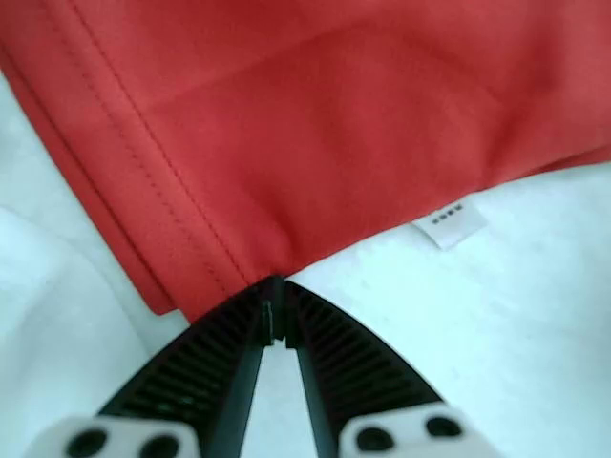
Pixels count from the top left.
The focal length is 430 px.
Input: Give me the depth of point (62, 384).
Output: It's roughly 5.5 inches from the lens.
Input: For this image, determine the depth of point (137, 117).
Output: That's 4.8 inches.
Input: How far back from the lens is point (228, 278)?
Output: Roughly 5.0 inches.
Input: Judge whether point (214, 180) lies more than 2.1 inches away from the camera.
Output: yep
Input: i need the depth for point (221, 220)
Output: Depth: 4.9 inches.
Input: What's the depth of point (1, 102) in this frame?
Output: It's about 4.8 inches away.
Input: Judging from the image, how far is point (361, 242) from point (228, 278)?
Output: Best guess: 1.6 inches.
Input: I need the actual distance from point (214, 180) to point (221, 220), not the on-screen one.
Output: About 0.5 inches, straight-line.
